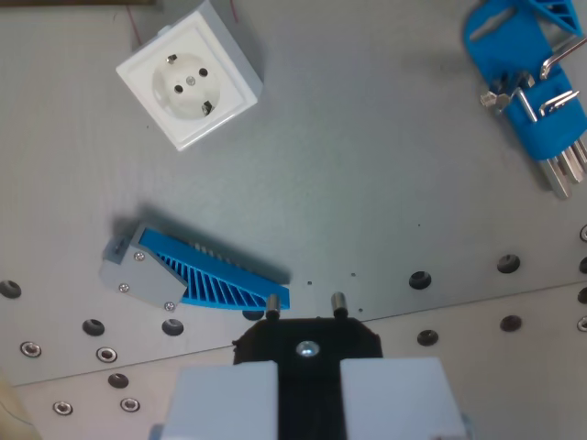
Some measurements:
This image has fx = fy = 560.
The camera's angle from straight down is 27°.
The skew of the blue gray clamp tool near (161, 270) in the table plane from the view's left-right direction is 29°.
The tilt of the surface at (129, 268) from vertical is 88°.
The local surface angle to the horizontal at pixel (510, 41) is 10°.
